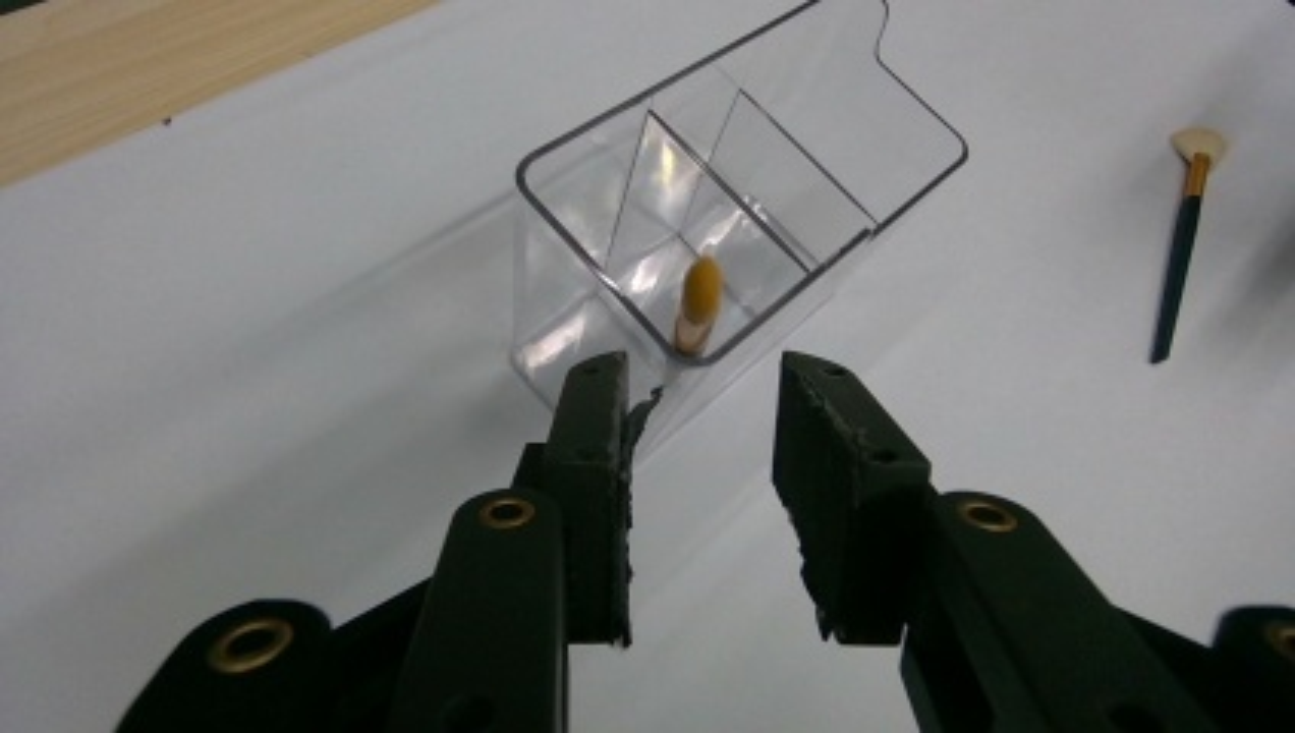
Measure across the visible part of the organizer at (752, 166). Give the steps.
True size ≈ 15.0 cm
Opposite edges: (515, 362), (884, 67)
Apparent size = sqrt((884 - 515)^2 + (362 - 67)^2) = 472 px
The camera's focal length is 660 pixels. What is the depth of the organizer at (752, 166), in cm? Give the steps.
Distance = focal length * true size / apparent size = 660 * 15.0 / 472 = 21.0 cm
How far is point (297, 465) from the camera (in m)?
0.205
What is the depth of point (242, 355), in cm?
21.5
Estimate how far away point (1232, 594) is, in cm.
25.8
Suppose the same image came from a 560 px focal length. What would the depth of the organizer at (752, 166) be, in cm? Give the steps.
Distance = focal length * true size / apparent size = 560 * 15.0 / 472 = 17.8 cm
